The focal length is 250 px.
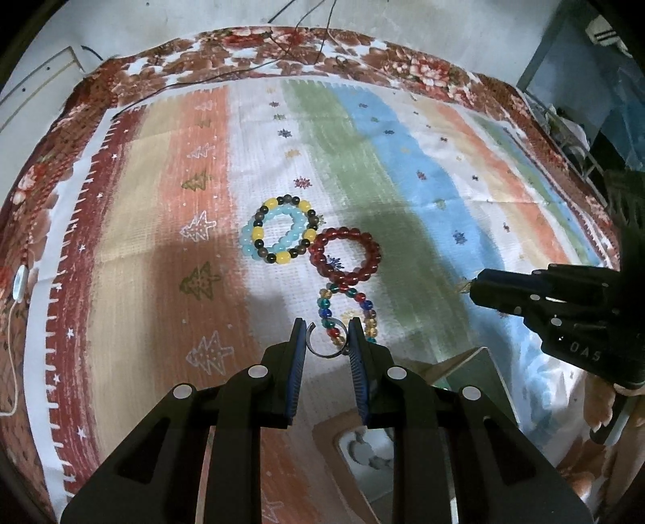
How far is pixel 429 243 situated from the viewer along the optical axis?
291 millimetres

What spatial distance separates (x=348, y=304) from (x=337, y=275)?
0.03m

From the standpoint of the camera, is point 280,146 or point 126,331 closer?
point 126,331

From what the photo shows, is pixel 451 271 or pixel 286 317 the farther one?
pixel 451 271

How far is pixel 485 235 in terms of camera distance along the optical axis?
32.2 cm

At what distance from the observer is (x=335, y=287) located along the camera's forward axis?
0.777 feet

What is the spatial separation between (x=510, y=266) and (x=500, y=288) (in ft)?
0.80

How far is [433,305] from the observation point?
250mm

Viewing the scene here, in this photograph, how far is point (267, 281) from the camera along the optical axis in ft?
0.74

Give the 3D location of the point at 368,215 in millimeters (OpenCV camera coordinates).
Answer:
(50, -61, 292)

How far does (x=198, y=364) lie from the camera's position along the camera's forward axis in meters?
0.17

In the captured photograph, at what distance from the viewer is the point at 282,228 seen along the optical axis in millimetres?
258

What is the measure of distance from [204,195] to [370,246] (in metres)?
0.20

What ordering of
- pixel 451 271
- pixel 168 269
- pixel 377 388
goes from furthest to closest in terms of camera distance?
pixel 451 271, pixel 168 269, pixel 377 388

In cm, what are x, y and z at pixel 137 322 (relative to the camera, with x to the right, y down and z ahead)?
(-17.6, 5.2, 17.7)

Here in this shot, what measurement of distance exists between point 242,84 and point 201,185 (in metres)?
0.33

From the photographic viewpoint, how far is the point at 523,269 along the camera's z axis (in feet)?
1.02
